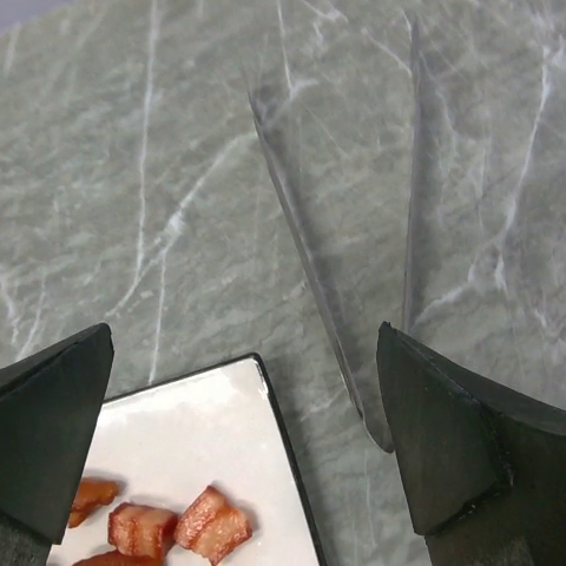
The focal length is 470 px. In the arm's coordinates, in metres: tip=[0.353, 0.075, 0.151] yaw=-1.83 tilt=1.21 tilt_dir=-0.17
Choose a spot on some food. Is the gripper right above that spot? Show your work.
Food: pixel (139, 530)
Where the gripper would land: (310, 384)
Gap right in the image ≈ -0.091 m
Gap up in the image ≈ -0.079 m
Image right, in the arm's axes = (cos(yaw), sin(yaw)) = (cos(-1.83), sin(-1.83)) = (-0.256, -0.967)
Image up, in the arm's axes = (-sin(yaw), cos(yaw)) = (0.967, -0.256)
Move = gap right * image right + gap up * image up = -0.091 * (-0.256, -0.967) + (-0.079) * (0.967, -0.256) = (-0.053, 0.108) m
Target = tip + move = (0.353, 0.075) + (-0.053, 0.108) = (0.300, 0.183) m
Distance to move = sqrt((-0.053)^2 + 0.108^2) = 0.120 m
Lined up (within 0.02 m)? 0.120 >= 0.02, so no
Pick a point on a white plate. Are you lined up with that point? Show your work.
White plate: pixel (190, 433)
Where the gripper would land: (310, 384)
Gap right in the image ≈ -0.070 m
Gap up in the image ≈ -0.029 m
Image right, in the arm's axes = (cos(yaw), sin(yaw)) = (cos(-1.83), sin(-1.83)) = (-0.256, -0.967)
Image up, in the arm's axes = (-sin(yaw), cos(yaw)) = (0.967, -0.256)
Move = gap right * image right + gap up * image up = -0.070 * (-0.256, -0.967) + (-0.029) * (0.967, -0.256) = (-0.010, 0.075) m
Target = tip + move = (0.353, 0.075) + (-0.010, 0.075) = (0.343, 0.150) m
Distance to move = sqrt((-0.010)^2 + 0.075^2) = 0.076 m
Lined up (within 0.02 m)? 0.076 >= 0.02, so no
